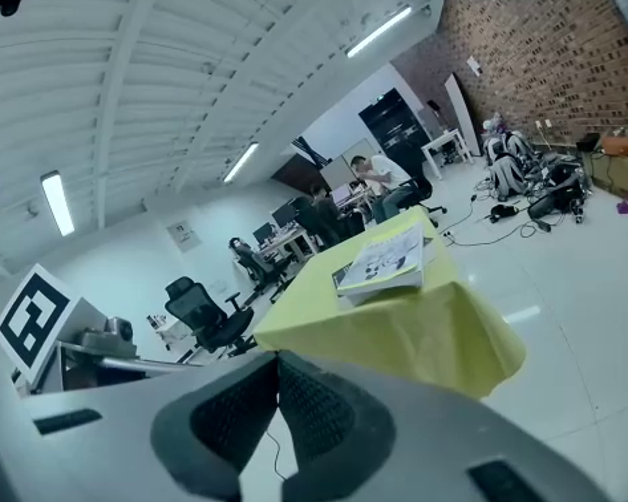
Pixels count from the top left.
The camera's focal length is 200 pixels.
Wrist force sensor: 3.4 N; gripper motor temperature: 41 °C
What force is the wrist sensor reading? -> The wrist force sensor reads 3.4 N.
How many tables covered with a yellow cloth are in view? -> Just one
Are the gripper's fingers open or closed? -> The gripper is closed, or very nearly so, with its fingertips together.
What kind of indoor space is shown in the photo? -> An office or lab workspace
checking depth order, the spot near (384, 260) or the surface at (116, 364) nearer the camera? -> the surface at (116, 364)
